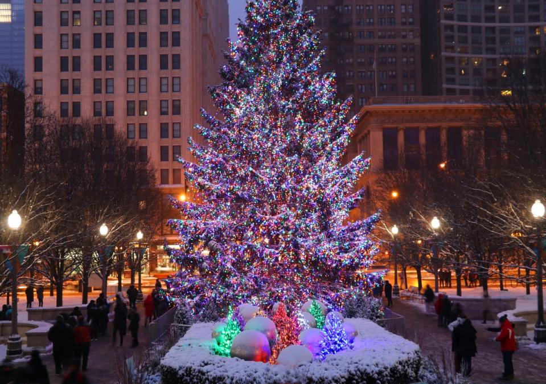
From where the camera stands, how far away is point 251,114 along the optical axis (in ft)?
75.6

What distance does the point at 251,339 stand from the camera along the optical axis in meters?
13.7

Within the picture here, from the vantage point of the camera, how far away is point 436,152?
55.3 meters

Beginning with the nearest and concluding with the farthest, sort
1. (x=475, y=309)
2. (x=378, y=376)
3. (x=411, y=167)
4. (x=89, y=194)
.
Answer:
(x=378, y=376) → (x=475, y=309) → (x=89, y=194) → (x=411, y=167)

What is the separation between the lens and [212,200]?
24.0 metres

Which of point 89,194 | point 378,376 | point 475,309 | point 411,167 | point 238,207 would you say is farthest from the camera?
point 411,167

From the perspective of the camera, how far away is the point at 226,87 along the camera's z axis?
1011 inches

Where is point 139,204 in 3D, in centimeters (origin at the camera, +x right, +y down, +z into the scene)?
(-1047, 101, 4803)

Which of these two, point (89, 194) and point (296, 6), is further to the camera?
point (89, 194)

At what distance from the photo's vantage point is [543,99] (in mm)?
26625

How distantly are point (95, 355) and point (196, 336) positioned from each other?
6.05 m

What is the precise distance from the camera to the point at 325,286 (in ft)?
75.5

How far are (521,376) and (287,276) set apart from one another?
8.43 meters

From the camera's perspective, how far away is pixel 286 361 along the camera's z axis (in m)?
13.0

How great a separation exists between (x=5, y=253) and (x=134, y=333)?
5556 millimetres

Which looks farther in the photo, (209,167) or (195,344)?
(209,167)

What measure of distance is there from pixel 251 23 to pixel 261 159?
6.70m

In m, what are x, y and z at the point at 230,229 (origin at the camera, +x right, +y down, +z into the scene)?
(-1.56, 1.38, 22.67)

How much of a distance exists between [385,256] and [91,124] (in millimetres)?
34157

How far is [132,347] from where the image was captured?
898 inches

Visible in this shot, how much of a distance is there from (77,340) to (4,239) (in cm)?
1068

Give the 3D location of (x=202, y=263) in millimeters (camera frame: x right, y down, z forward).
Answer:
(-2666, 2699, 23078)

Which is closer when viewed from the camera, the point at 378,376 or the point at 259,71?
the point at 378,376
